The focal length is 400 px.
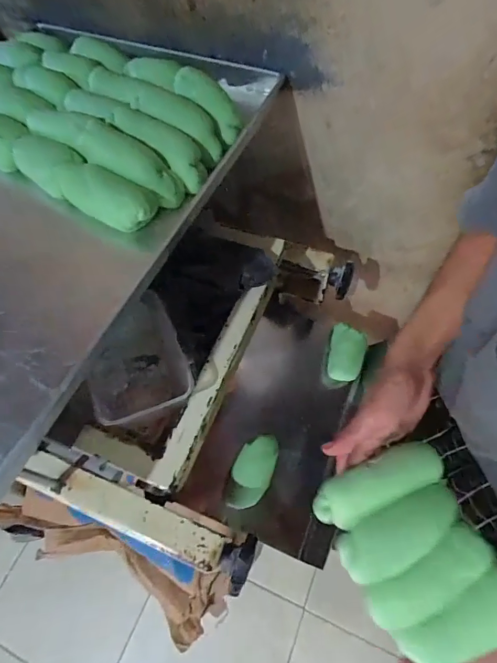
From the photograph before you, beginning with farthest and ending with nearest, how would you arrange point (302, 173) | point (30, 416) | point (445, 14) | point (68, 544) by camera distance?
point (68, 544) > point (302, 173) > point (445, 14) > point (30, 416)

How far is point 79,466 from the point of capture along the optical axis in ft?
1.739

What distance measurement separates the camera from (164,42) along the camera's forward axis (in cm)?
65.5

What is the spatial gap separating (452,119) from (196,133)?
1.075 feet

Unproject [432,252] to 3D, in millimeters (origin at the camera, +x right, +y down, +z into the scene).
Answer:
(328, -141, 715)

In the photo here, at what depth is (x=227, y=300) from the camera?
0.564 metres

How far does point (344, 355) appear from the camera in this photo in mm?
700

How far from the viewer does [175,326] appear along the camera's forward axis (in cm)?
54.8

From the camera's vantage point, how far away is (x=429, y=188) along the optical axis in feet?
2.039

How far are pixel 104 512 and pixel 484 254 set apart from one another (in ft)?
1.667

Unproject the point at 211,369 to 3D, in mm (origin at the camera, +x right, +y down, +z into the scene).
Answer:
(-49, 49, 521)

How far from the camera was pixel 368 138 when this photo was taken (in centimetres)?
57.0

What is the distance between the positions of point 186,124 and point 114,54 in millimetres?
217

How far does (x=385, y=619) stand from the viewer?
332mm

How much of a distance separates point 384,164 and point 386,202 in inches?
3.12

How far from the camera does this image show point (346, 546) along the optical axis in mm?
348

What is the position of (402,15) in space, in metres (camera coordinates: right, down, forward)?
(0.168, -0.344, 0.437)

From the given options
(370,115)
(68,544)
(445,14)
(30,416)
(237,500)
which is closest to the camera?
(30,416)

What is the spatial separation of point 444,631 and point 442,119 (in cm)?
55.9

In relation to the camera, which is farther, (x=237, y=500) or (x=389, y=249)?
(x=389, y=249)

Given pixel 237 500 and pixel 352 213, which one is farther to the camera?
pixel 352 213

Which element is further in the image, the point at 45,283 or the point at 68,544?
the point at 68,544

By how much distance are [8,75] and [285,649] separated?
1.366 meters
